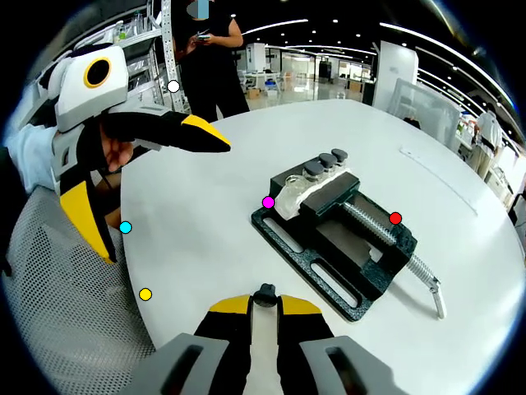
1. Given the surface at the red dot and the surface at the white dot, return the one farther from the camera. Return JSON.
{"value": "surface at the white dot"}
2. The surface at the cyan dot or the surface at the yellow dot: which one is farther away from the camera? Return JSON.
{"value": "surface at the cyan dot"}
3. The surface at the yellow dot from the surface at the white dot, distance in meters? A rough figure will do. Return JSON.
{"value_m": 0.90}
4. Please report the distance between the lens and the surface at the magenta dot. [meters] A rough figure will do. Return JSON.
{"value_m": 0.19}
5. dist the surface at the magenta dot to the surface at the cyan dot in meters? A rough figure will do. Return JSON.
{"value_m": 0.20}
